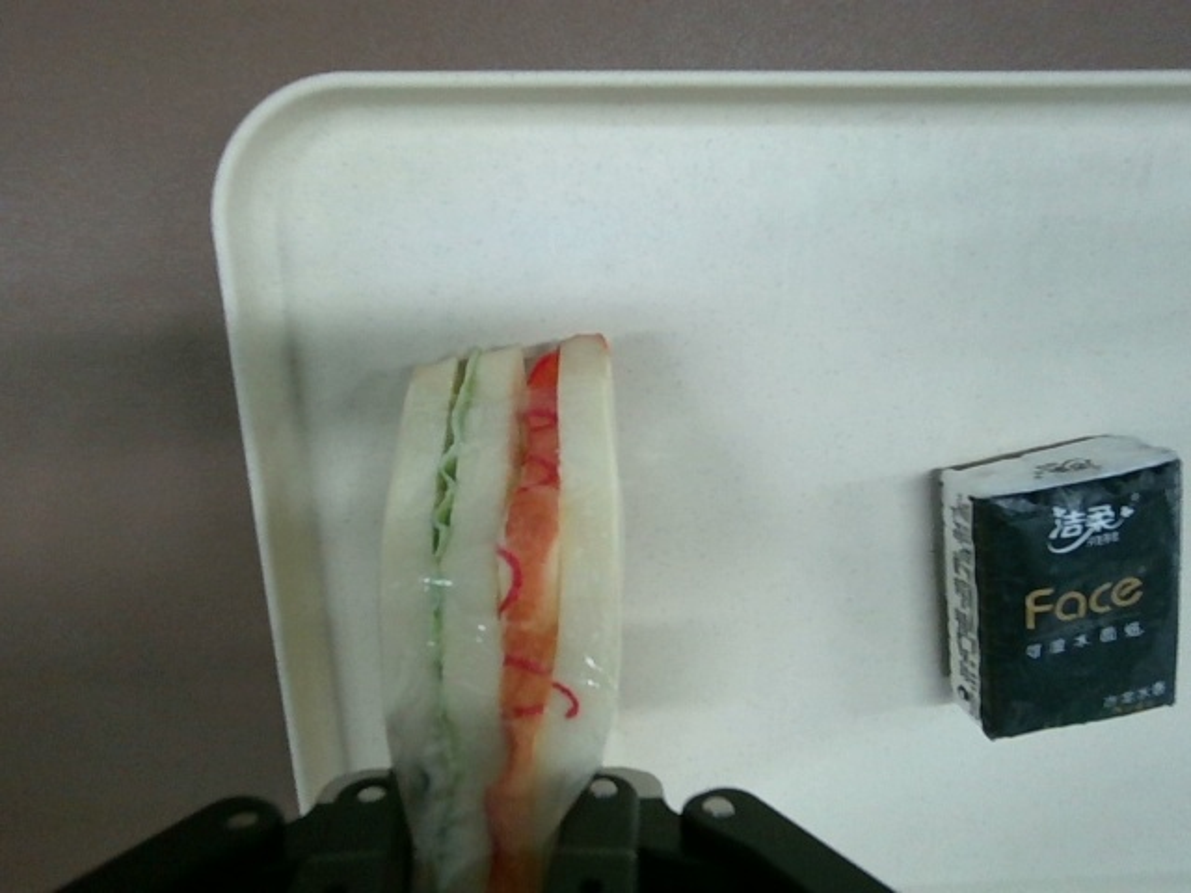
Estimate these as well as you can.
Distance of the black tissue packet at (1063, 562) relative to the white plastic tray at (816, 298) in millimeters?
91 millimeters
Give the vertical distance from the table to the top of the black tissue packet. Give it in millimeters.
32 millimeters
